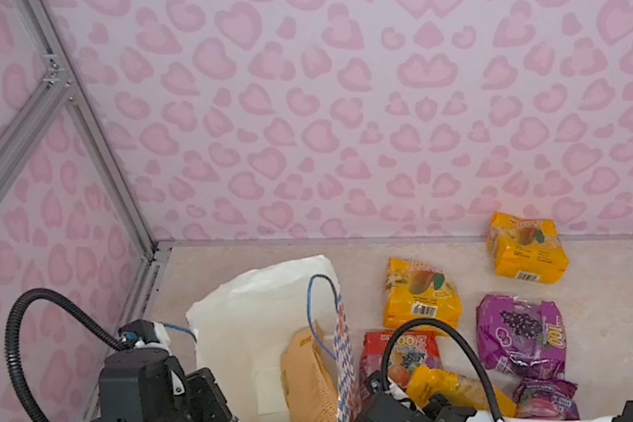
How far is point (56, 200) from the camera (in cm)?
96.1
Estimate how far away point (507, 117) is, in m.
1.045
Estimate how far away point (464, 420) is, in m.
0.652
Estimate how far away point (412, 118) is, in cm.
104.6
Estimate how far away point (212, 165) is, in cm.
111.2
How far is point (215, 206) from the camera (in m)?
1.190
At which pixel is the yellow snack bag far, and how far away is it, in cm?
(520, 247), 110.7 cm
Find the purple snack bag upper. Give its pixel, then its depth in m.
(521, 337), 0.999 m
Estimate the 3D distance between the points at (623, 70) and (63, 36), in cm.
91.2
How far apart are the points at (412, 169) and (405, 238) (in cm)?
17.5
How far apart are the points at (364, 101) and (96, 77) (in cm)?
44.9
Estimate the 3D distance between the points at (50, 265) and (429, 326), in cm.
64.4
